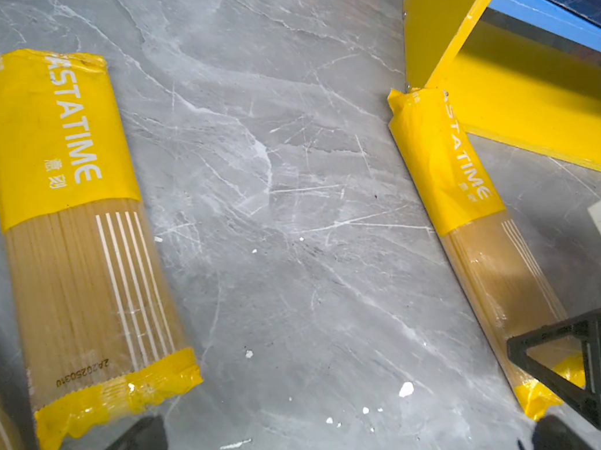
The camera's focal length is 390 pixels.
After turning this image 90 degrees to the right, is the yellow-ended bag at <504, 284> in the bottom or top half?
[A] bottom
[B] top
[A] bottom
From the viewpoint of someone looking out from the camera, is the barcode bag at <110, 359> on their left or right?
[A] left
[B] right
[A] left
